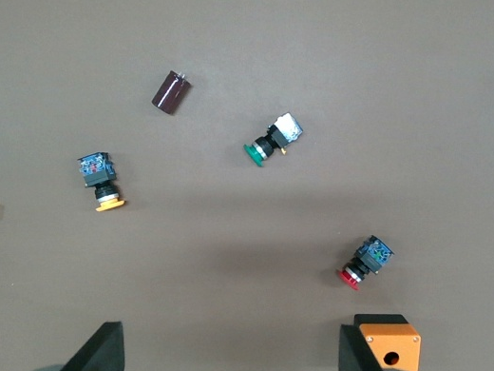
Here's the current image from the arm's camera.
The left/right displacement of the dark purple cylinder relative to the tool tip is 9.7 cm to the left.
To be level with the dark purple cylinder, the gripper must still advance 34.4 cm.
